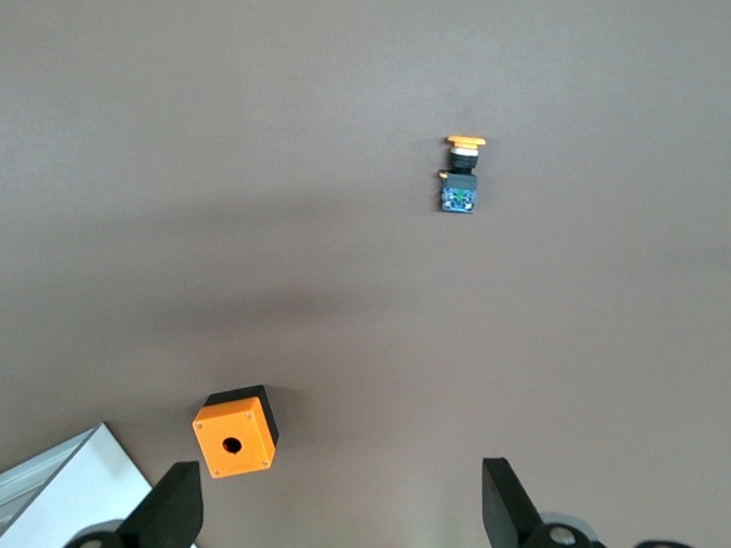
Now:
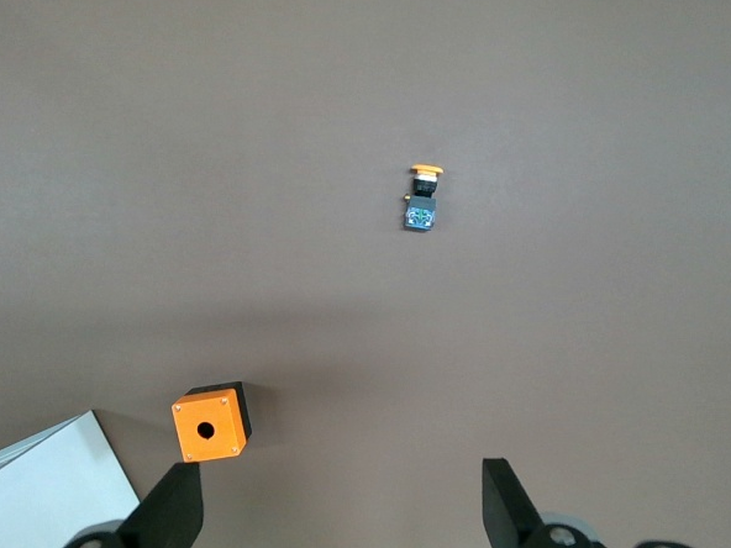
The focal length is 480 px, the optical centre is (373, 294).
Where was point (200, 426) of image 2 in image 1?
[226, 441]
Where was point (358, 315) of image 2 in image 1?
[389, 309]
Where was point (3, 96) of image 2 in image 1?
out of view
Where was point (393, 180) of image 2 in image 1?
[424, 153]
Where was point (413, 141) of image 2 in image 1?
[447, 105]
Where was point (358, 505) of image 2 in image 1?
[395, 498]
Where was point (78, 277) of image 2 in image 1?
[68, 282]
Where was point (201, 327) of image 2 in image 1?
[214, 330]
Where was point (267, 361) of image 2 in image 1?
[290, 362]
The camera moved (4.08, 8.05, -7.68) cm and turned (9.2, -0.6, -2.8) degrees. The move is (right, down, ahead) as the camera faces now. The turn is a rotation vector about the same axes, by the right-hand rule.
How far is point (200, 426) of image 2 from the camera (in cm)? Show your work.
In image 1: (226, 441)
Lens distortion: small
Corrected for the turn = (226, 441) rotated by (-9.2, 0.6, 2.8) degrees = (213, 522)
Parallax in y = 522 - 426 = 96 px
Pixels from centre = 522 - 294 = 228 px
Depth = (focal length * move down - pixels from centre * move ahead) / parallax = (480 * 8.05 - 228 * (-7.68)) / 96 = (3864 - (-1751.04)) / 96 = 5615.04 / 96 = 58.5 cm
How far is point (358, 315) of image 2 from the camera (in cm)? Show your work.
In image 1: (389, 309)
Lens distortion: small
Corrected for the turn = (389, 309) rotated by (-9.2, 0.6, 2.8) degrees = (392, 388)
Parallax in y = 388 - 315 = 73 px
Pixels from centre = 388 - 294 = 94 px
Depth = (focal length * move down - pixels from centre * move ahead) / parallax = (480 * 8.05 - 94 * (-7.68)) / 73 = (3864 - (-721.92)) / 73 = 4585.92 / 73 = 62.8 cm
